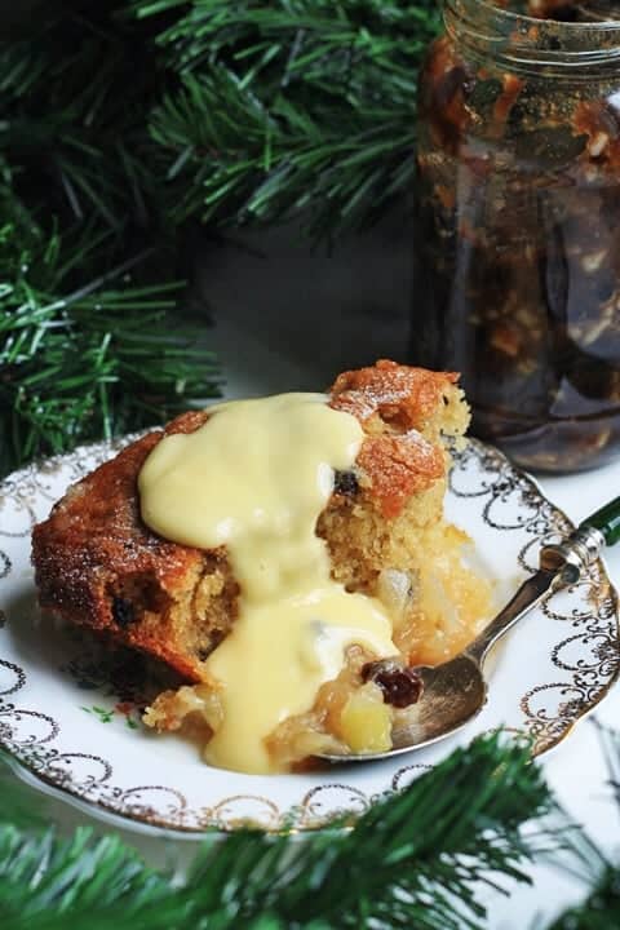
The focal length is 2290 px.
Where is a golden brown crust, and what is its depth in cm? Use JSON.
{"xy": [203, 583], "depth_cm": 58.9}
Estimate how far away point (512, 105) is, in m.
0.645
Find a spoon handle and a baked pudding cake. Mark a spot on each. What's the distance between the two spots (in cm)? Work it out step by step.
Spoon handle: at (553, 572), depth: about 62.4 cm
Baked pudding cake: at (277, 562), depth: about 59.1 cm
Gap across the image: about 7.5 cm
Depth gap = 62.4 - 59.1 = 3.3 cm
Total distance = sqrt(gap across the image^2 + depth gap^2) = sqrt(7.5^2 + 3.3^2) = 8.2 cm
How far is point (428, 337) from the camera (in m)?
0.708
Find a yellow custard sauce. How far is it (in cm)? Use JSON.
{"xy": [268, 556], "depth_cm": 59.0}
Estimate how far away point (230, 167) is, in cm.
71.4
